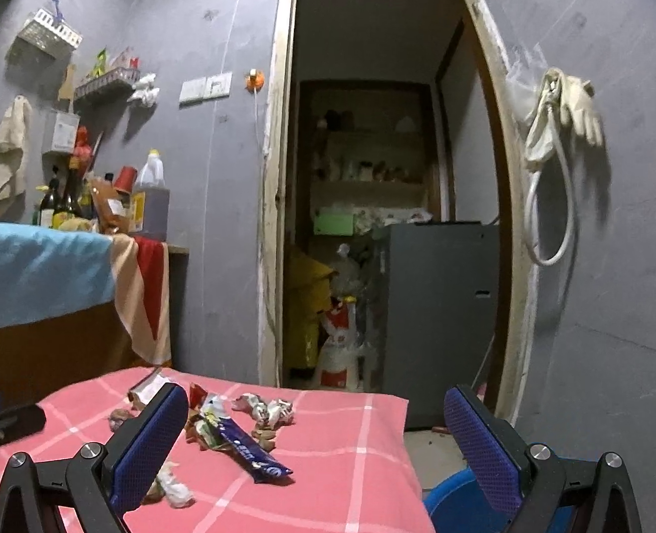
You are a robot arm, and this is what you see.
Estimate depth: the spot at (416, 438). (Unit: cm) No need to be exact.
108cm.

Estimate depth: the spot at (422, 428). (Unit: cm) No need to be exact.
114cm.

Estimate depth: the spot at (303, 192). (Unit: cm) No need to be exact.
200cm.

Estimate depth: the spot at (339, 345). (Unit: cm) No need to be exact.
164cm.

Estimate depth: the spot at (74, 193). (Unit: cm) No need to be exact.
63cm.

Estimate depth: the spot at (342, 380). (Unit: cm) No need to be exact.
162cm.

